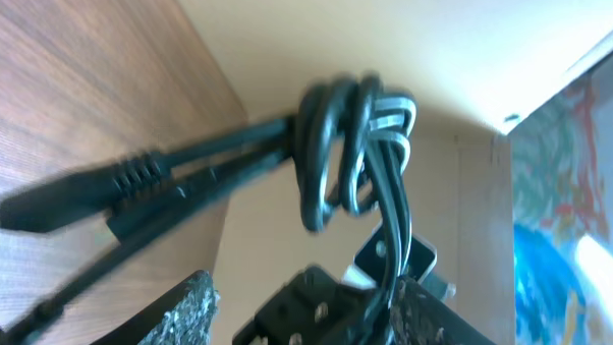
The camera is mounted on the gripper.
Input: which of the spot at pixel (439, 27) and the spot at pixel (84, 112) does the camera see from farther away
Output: The spot at pixel (439, 27).
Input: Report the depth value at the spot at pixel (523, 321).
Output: The spot at pixel (523, 321) sits about 2.199 metres away.
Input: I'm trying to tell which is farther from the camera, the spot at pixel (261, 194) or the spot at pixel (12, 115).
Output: My answer is the spot at pixel (261, 194).
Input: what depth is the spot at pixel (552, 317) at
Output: 2.160 metres from the camera.
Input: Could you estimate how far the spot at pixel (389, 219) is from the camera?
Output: Around 0.129 metres.
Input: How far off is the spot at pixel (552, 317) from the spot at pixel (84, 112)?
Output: I get 2.787 metres.
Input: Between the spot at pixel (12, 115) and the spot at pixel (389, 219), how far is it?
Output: Looks like 0.420 metres.
